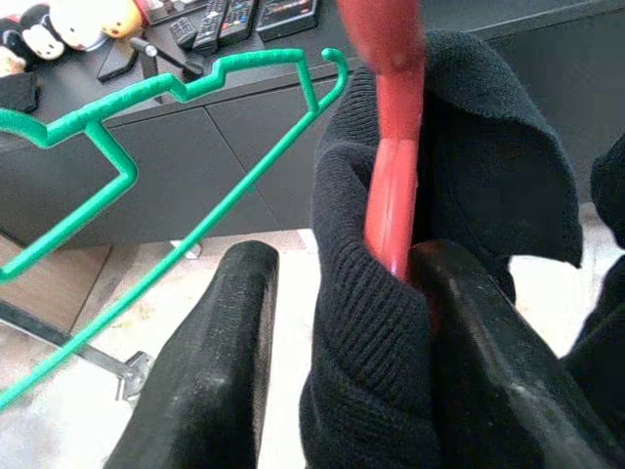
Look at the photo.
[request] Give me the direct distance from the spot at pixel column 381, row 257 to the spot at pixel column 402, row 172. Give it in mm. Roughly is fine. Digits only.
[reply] 17
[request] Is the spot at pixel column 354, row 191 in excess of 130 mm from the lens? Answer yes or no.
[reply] no
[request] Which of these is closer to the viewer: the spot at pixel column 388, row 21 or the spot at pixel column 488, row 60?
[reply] spot at pixel column 388, row 21
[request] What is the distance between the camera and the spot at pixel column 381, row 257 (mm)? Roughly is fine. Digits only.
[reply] 69
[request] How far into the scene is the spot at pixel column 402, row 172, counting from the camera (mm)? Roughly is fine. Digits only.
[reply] 74
